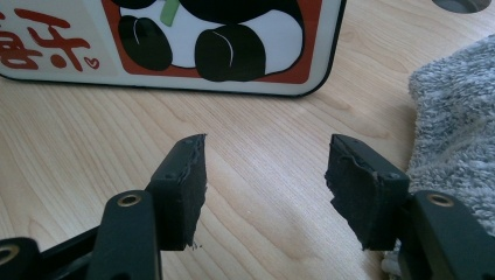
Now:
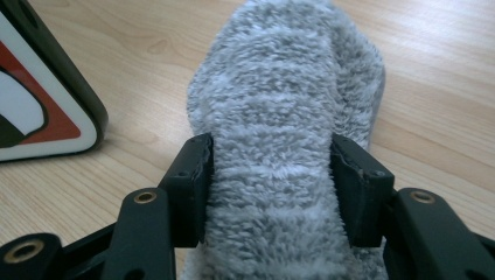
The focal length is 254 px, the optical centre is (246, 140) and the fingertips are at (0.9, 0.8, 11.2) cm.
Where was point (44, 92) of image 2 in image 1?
[313, 44]
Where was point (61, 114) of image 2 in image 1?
[307, 63]
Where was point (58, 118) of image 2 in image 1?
[302, 66]
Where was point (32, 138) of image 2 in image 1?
[267, 77]
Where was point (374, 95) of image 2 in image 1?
out of view
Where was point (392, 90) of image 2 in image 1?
out of view
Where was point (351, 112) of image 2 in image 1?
out of view
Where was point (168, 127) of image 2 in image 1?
[359, 101]
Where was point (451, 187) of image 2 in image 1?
out of view
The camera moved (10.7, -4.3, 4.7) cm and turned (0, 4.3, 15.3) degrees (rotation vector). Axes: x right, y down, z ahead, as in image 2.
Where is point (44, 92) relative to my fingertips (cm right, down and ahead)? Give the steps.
In image 1: (313, 44)
Lens distortion: small
Corrected for the turn = (313, 44) rotated by (0, -4.3, -15.3) degrees = (266, 34)
Parallax in x = 266 - 44 = 222 px
Pixels from centre = 266 - 246 = 20 px
Depth = (focal length * move right - pixels from centre * move ahead) / parallax = (254 * 10.7 - 20 * 4.7) / 222 = (2717.8 - 94) / 222 = 2623.8 / 222 = 11.8 cm
Right of the camera = (x - centre x) * depth / focal length = (44 - 246) * 11.8 / 254 = -9.4 cm
Down from the camera = (y - centre y) * depth / focal length = (92 - 140) * 11.8 / 254 = -2.2 cm
From the fingertips = (right, down, depth) - fingertips = (-9.4, -2.2, 11.8) - (0.9, 0.8, 11.2) = (-10.3, -3.0, 0.6) cm
Between the fingers? no
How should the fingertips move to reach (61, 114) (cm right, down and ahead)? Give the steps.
In image 1: (307, 63)
Lens distortion: small
Corrected for the turn = (307, 63) rotated by (0, -4.3, -15.3) degrees = (265, 53)
Parallax in x = 265 - 61 = 204 px
Pixels from centre = 265 - 246 = 19 px
Depth = (focal length * move right - pixels from centre * move ahead) / parallax = (254 * 10.7 - 19 * 4.7) / 204 = (2717.8 - 89.3) / 204 = 2628.5 / 204 = 12.9 cm
Right of the camera = (x - centre x) * depth / focal length = (61 - 246) * 12.9 / 254 = -9.4 cm
Down from the camera = (y - centre y) * depth / focal length = (114 - 140) * 12.9 / 254 = -1.3 cm
From the fingertips = (right, down, depth) - fingertips = (-9.4, -1.3, 12.9) - (0.9, 0.8, 11.2) = (-10.3, -2.1, 1.7) cm
Between the fingers? no
